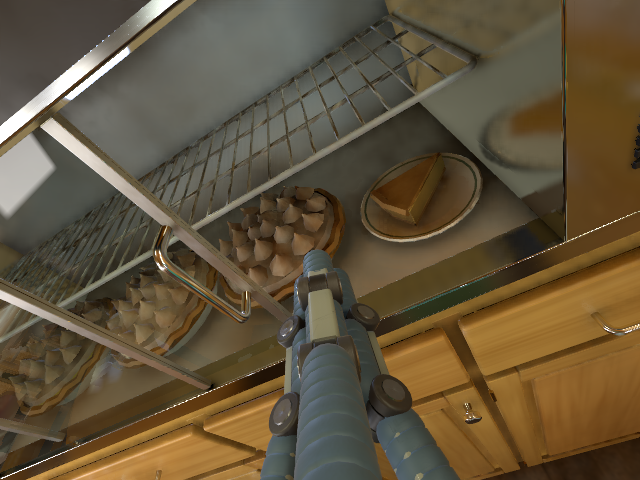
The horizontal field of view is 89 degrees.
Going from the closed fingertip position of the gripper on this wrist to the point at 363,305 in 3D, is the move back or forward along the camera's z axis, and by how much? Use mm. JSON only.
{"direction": "back", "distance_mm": 22}

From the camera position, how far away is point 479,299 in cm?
40.2

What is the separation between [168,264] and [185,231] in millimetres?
39

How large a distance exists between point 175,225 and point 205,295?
6.5 cm

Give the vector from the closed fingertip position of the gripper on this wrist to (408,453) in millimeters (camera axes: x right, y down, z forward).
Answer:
(25, 39, -79)

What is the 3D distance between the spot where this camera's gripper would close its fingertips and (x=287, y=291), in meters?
0.262

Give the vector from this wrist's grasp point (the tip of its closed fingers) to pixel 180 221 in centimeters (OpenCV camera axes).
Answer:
(-12.2, -4.0, 10.6)

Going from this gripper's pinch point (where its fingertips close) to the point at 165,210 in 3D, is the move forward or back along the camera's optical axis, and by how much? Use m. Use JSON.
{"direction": "forward", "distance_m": 0.095}

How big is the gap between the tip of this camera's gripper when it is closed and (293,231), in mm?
289

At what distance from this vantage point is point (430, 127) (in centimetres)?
56.8

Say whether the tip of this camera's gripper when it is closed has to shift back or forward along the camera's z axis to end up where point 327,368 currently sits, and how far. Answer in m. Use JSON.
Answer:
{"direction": "back", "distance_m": 0.093}

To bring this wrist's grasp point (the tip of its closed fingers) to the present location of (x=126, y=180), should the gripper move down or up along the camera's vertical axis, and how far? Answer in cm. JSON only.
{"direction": "up", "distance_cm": 6.9}

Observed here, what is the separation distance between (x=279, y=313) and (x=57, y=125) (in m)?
0.263

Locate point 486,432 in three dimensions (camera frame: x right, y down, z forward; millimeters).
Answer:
(370, 428, 718)

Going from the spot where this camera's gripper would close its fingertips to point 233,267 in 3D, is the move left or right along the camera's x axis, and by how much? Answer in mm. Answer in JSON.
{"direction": "left", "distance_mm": 88}

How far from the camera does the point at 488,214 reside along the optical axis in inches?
15.62

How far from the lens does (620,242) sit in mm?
363

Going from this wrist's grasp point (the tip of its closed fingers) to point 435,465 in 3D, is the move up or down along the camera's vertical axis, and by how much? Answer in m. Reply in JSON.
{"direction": "down", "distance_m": 0.040}

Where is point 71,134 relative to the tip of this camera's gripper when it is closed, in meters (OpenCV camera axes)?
(-0.168, -0.095, 0.043)

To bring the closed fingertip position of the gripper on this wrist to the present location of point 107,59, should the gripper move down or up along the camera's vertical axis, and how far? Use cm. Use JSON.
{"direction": "up", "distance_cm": 12.3}
